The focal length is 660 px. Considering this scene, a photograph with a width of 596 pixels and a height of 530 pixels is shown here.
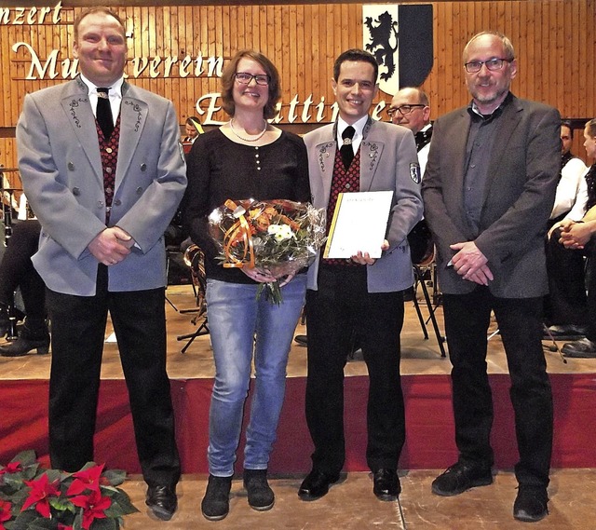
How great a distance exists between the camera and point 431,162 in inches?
105

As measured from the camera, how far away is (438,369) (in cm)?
328

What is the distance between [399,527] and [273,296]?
0.96 metres

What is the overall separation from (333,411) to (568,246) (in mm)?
1858

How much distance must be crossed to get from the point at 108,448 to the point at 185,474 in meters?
0.37

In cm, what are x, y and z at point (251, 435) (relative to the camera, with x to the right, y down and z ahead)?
(-18, 67, 258)

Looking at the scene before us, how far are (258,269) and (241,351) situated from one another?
324 mm

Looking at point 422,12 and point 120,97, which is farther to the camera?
point 422,12

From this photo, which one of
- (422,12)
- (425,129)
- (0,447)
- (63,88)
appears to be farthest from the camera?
(422,12)

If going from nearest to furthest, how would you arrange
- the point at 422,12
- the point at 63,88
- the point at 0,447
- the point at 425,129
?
the point at 63,88, the point at 0,447, the point at 425,129, the point at 422,12

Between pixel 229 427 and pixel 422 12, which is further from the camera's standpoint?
pixel 422 12

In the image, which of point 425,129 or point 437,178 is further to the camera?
point 425,129

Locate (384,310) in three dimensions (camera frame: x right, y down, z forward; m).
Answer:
(0.33, 0.18, 2.56)

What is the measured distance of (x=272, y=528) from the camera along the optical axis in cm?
242

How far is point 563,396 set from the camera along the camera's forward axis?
3.03m

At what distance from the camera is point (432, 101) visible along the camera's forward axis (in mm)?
10586

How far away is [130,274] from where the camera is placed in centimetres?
239

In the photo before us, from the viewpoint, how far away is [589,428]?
9.85 ft

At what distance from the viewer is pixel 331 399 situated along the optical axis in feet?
8.76

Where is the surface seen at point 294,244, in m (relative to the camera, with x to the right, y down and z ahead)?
(-0.01, -0.07, 2.30)

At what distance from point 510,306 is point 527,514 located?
0.76 metres

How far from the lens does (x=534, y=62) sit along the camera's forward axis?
34.8ft

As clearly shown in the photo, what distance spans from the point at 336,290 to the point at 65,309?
3.30 feet
